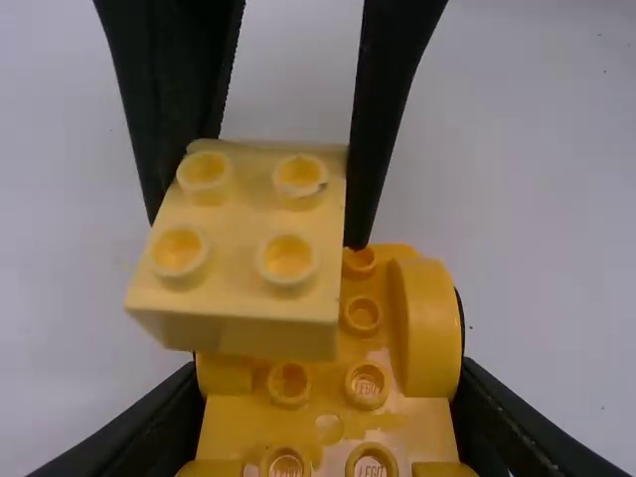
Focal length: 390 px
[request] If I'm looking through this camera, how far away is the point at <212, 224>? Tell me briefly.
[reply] Close to 6.6 centimetres.
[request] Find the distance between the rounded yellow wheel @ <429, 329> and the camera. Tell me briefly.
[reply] About 7.9 centimetres.
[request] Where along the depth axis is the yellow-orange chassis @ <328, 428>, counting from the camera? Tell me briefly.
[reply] Approximately 7.4 centimetres.
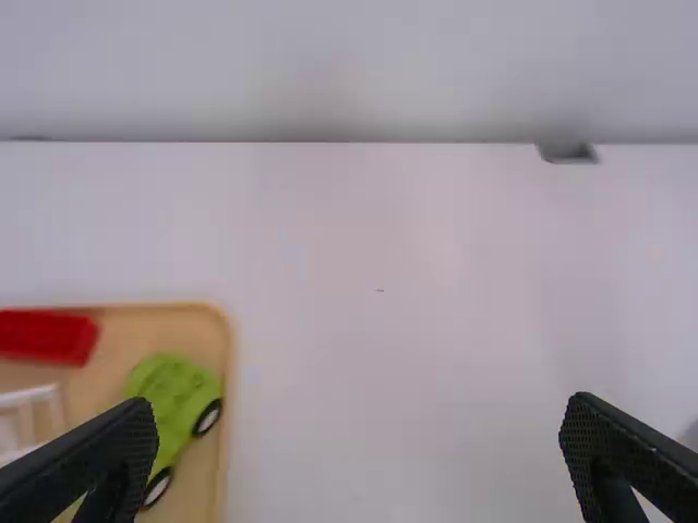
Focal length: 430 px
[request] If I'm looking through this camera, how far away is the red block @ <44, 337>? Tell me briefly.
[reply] Close to 29.5 centimetres.
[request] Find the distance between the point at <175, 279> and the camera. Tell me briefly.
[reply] About 35.3 centimetres.
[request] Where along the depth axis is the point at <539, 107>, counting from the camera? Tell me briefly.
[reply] Approximately 46.3 centimetres.
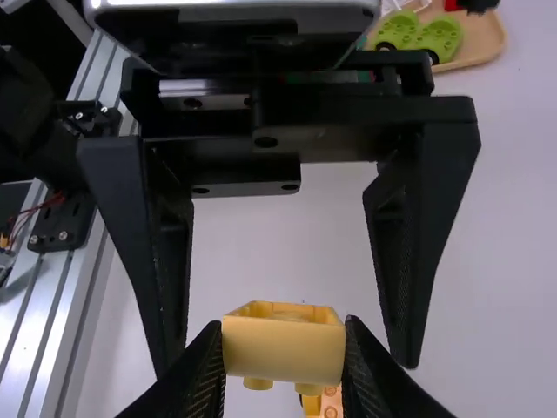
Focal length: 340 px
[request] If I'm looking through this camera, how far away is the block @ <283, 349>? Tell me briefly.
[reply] Close to 8.7 centimetres.
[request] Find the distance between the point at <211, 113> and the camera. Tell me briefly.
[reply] About 11.5 centimetres.
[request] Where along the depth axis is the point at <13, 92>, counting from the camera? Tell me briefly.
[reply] Approximately 29.5 centimetres.
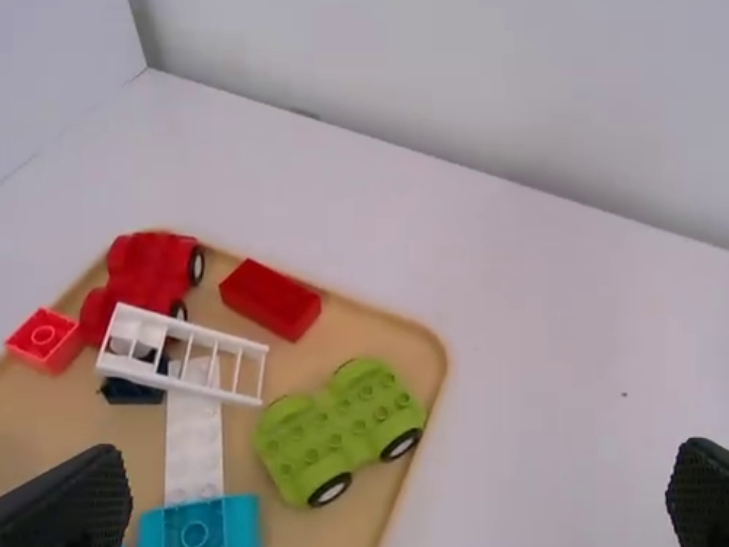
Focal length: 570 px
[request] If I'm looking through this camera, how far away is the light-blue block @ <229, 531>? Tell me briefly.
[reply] Close to 29.7 centimetres.
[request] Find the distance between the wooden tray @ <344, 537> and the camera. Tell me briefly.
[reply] About 31.7 centimetres.
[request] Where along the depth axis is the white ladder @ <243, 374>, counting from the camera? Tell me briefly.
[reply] Approximately 37.4 centimetres.
